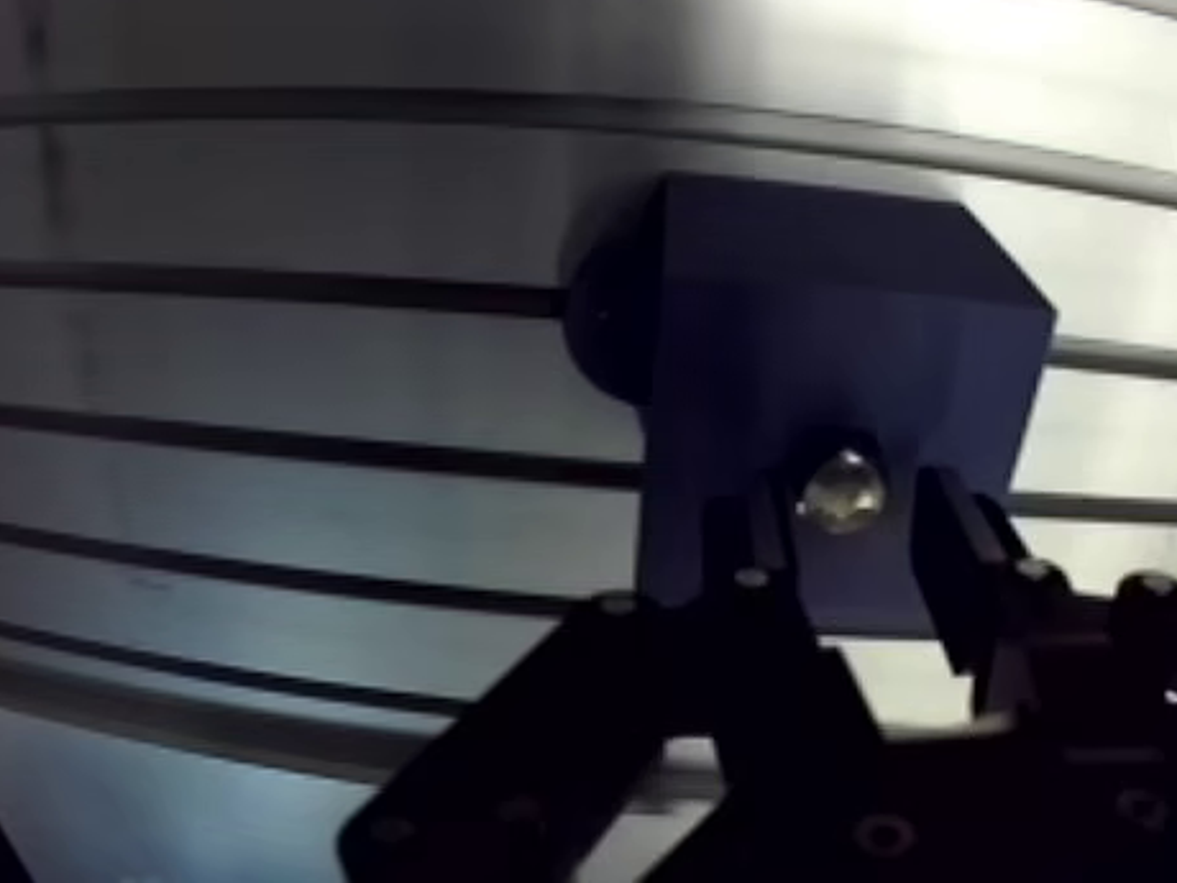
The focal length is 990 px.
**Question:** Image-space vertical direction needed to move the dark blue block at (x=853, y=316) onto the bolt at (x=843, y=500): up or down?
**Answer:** Down

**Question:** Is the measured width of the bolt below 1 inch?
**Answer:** Yes

